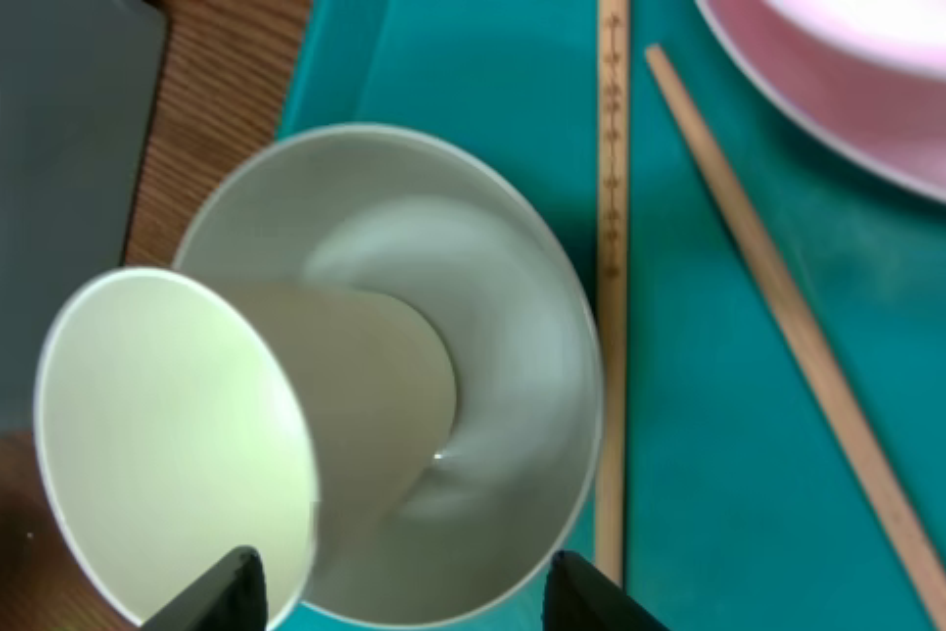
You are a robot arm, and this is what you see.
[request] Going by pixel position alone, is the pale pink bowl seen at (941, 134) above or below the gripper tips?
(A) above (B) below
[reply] A
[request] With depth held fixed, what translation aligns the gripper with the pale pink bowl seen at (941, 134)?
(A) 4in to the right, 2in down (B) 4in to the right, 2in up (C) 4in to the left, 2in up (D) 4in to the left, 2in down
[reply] B
